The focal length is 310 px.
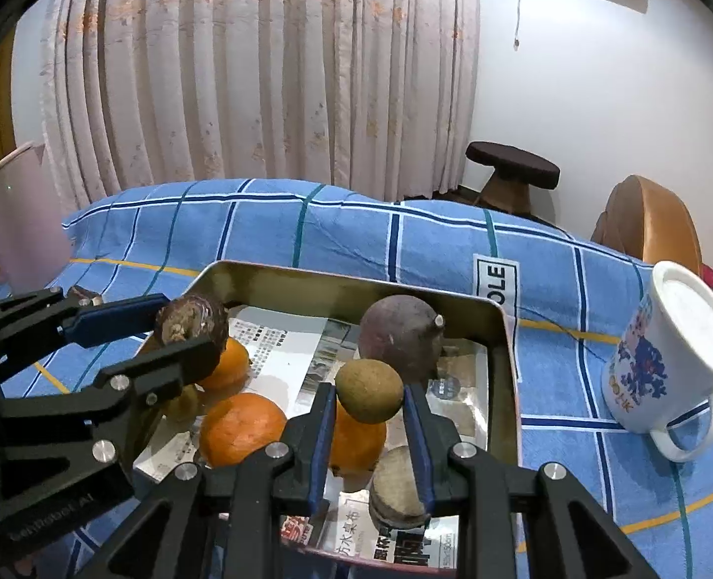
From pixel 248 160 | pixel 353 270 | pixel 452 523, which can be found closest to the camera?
pixel 452 523

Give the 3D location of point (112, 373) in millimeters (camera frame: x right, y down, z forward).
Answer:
(-80, 25, 73)

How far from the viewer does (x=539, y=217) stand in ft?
6.429

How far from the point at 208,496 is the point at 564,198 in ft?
7.852

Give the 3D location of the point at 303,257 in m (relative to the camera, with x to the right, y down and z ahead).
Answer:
(-0.042, -0.025, 0.235)

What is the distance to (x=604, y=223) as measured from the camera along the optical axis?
126.8cm

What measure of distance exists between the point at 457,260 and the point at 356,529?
0.181m

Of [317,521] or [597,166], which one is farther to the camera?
[597,166]

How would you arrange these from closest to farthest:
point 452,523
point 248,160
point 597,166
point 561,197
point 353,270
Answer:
point 452,523 → point 353,270 → point 248,160 → point 597,166 → point 561,197

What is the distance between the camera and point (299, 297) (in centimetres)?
20.6

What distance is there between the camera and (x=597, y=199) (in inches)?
61.54

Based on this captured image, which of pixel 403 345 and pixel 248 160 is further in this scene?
pixel 248 160

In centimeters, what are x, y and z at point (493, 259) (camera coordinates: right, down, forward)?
(10.0, -2.3, 20.7)

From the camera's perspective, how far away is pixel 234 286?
214 mm

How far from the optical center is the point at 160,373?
87mm

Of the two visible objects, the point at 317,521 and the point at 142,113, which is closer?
the point at 317,521

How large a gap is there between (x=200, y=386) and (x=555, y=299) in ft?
0.834

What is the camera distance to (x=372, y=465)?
0.122 meters

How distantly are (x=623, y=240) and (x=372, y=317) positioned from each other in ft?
4.106

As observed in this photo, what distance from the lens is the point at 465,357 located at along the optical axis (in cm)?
18.4

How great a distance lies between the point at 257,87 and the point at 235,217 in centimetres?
98.4

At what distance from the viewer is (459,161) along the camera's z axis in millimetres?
2057

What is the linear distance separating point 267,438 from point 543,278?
21.0 cm
